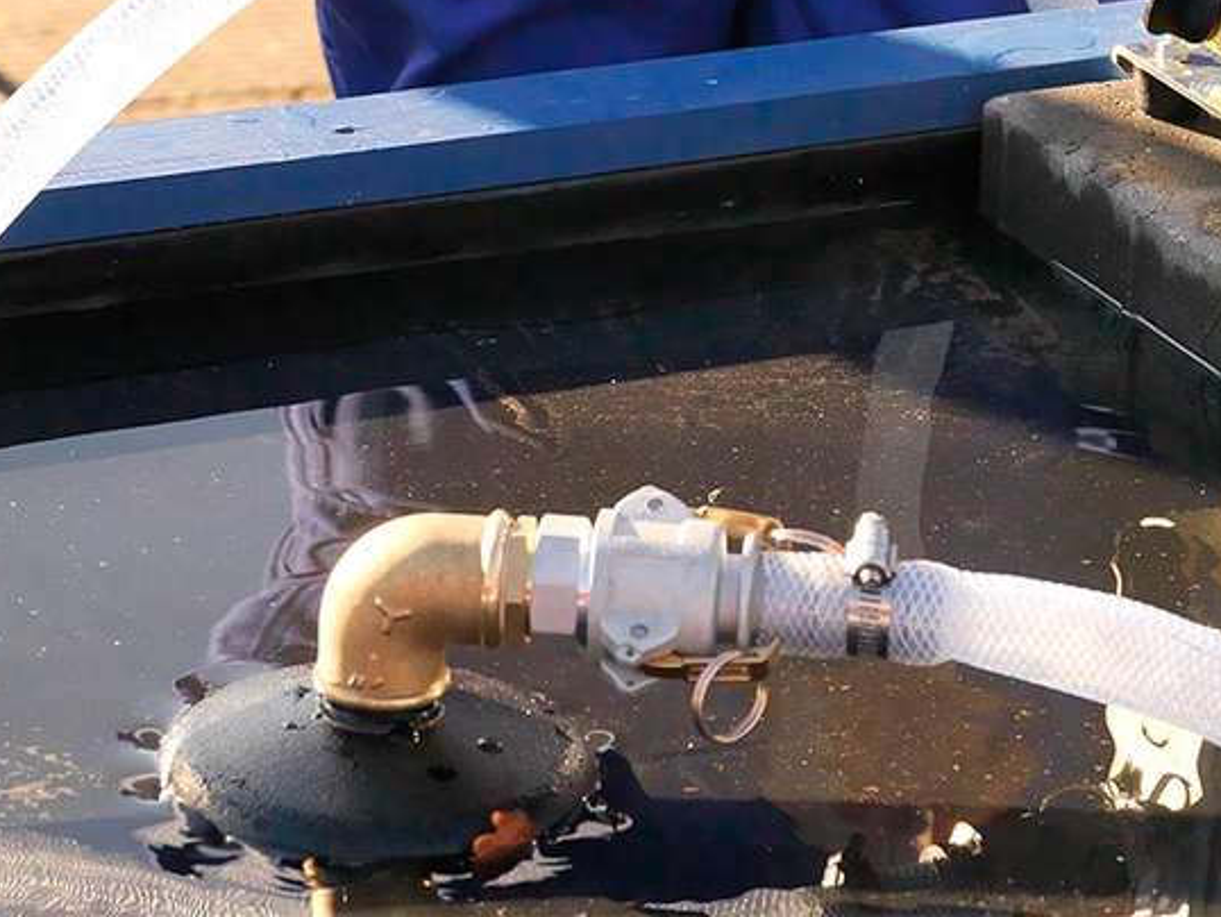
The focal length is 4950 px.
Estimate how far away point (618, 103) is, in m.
1.872
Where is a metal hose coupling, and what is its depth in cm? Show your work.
Position in the image: (554, 593)
Opposite edges: (321, 618), (883, 561)
Size in pixels = sqrt((883 - 321)**2 + (618 - 561)**2) = 565 px
Actual size ~ 16.9 cm
Distance = focal length * actual size / size in pixels = 4950 * 16.9 / 565 = 148.1 cm
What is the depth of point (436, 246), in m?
1.839
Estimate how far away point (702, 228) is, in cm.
187.5
